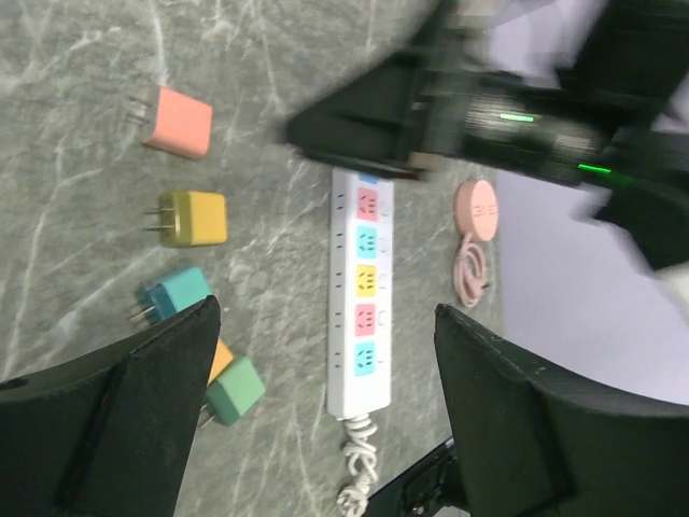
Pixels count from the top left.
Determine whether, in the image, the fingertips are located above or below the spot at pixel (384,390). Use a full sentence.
The fingertips appear above the spot at pixel (384,390) in the image.
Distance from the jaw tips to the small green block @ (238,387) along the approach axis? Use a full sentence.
Counting only the direction the gripper points, the small green block @ (238,387) is ahead of the jaw tips by 5.7 centimetres.
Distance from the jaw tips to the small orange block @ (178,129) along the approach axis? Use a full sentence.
Counting only the direction the gripper points, the small orange block @ (178,129) is ahead of the jaw tips by 19.0 centimetres.
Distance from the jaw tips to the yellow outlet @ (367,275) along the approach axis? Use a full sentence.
Counting only the direction the gripper points, the yellow outlet @ (367,275) is ahead of the jaw tips by 20.1 centimetres.
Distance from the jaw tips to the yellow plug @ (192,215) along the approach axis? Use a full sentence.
Counting only the direction the gripper points, the yellow plug @ (192,215) is ahead of the jaw tips by 14.5 centimetres.
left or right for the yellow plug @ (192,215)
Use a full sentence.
In this image, the yellow plug @ (192,215) sits on the gripper's left.
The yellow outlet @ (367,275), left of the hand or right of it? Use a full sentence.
In the photo, the yellow outlet @ (367,275) is found to the right of the gripper.
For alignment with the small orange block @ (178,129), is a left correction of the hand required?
Yes
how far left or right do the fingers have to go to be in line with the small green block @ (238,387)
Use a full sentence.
The lateral move that lines the hand up with the small green block @ (238,387) is 8.1 centimetres to the left.
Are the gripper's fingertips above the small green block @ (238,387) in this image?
Yes.
